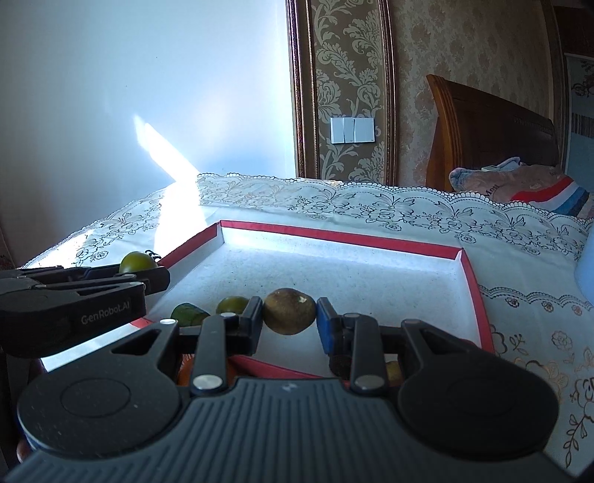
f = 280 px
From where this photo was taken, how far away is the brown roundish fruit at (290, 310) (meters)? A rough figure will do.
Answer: 0.13 meters
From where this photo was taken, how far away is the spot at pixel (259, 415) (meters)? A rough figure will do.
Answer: 0.05 meters
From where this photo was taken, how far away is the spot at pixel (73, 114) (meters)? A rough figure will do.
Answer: 0.64 meters
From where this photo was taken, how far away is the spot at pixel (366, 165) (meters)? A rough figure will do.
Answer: 0.97 meters
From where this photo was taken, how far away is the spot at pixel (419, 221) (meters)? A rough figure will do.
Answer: 0.42 meters
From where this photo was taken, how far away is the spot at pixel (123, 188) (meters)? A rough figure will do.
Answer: 0.81 meters
